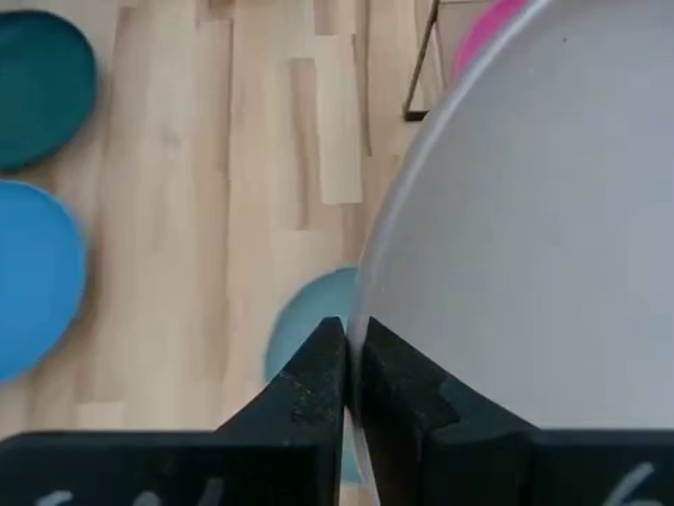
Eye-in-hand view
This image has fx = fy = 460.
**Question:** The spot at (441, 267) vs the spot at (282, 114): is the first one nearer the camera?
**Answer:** Yes.

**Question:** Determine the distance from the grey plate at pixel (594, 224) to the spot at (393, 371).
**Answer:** Approximately 9.7 centimetres.

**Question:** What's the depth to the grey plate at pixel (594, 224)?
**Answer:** Around 14.1 centimetres.

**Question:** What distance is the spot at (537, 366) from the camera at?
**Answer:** It's roughly 14.5 centimetres from the lens.

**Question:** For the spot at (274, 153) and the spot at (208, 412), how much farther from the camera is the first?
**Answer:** Just about 7.6 centimetres.

